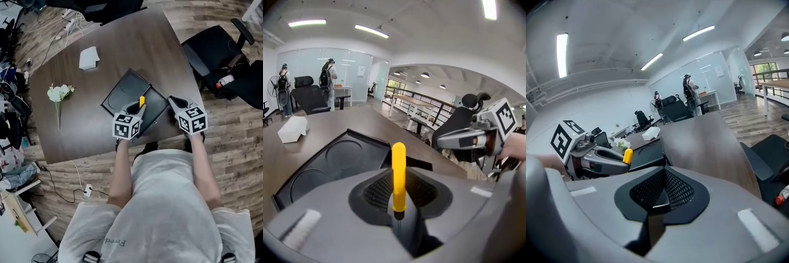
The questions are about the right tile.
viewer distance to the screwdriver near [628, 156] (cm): 18
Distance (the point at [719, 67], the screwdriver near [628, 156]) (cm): 434
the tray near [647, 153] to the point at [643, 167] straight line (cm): 6
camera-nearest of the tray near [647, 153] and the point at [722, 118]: tray near [647, 153]
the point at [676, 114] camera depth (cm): 139
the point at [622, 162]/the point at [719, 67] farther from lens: point at [719, 67]
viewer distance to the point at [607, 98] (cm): 318
